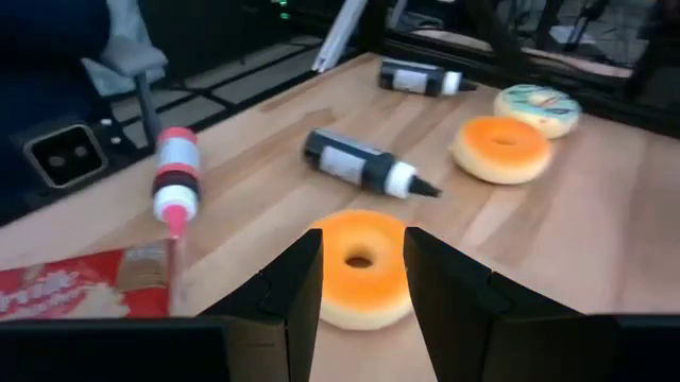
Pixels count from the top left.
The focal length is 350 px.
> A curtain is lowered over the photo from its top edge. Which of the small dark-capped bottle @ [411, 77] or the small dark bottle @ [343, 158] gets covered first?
the small dark-capped bottle
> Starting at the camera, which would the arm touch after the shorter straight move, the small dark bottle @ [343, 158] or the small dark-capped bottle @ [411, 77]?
the small dark bottle
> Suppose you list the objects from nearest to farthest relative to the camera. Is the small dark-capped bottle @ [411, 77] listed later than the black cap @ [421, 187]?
yes
